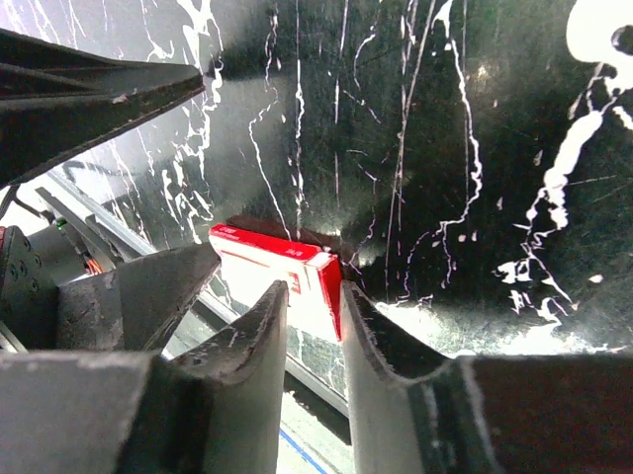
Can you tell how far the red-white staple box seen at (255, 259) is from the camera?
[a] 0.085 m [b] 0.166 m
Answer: b
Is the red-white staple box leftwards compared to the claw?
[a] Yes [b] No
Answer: a
